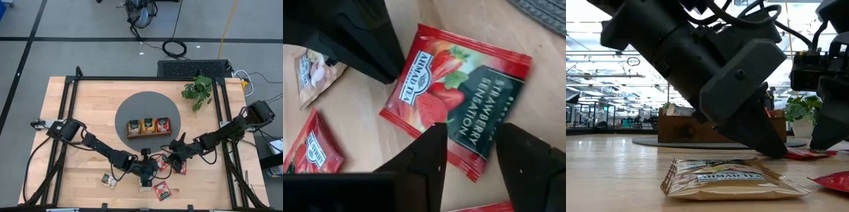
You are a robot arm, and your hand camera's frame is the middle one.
Measured from the camera, the red strawberry tea sachet at column 456, row 95 is 4.8 inches away.
In the tool frame, the up-or-down offset from the tool line to the red strawberry tea sachet at column 456, row 95 is 0.4 inches up.
To line the gripper up with the red strawberry tea sachet at column 456, row 95, it needs to move 0.3 inches left.
